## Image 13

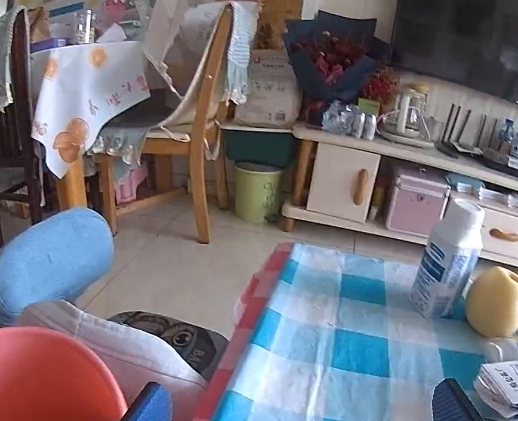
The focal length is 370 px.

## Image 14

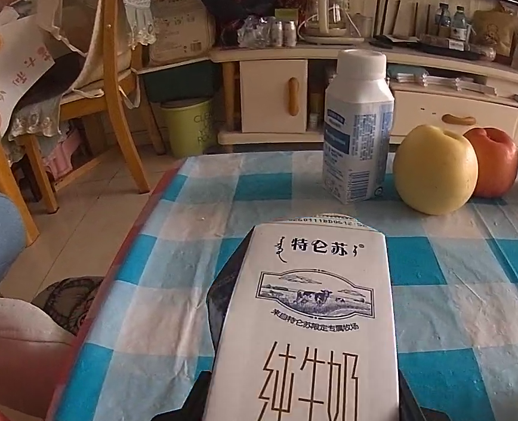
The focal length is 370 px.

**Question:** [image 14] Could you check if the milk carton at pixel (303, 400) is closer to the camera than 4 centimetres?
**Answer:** no

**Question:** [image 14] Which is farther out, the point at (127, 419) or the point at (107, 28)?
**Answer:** The point at (107, 28) is further away.

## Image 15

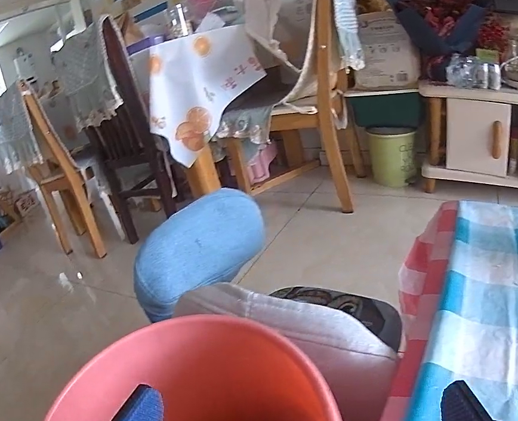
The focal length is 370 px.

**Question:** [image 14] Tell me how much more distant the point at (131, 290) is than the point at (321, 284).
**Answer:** The point at (131, 290) is farther by 13.3 centimetres.

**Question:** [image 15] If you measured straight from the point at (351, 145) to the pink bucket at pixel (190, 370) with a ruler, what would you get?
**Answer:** It comes to 147.0 centimetres.

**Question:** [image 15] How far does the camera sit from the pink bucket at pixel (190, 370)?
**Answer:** Somewhere near 26.0 centimetres.

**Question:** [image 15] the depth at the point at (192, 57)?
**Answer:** I'd estimate 111.9 centimetres.

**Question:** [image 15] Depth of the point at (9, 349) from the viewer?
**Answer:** I'd say 117.1 centimetres.

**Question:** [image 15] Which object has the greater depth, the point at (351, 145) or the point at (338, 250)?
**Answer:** My answer is the point at (351, 145).

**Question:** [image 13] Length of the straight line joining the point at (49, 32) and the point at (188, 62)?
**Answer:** Best guess: 57.1 centimetres.

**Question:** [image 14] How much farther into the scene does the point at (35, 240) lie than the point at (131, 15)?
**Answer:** 15.6 centimetres farther.

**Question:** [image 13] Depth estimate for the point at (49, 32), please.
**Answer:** Depth: 109.3 centimetres.

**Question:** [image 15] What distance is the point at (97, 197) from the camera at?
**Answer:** Looks like 156.1 centimetres.

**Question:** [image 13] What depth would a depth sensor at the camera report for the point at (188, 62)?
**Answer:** The depth is 133.3 centimetres.

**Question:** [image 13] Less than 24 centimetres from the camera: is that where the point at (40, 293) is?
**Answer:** no

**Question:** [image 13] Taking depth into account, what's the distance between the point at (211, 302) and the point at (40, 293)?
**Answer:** About 71.2 centimetres, straight-line.

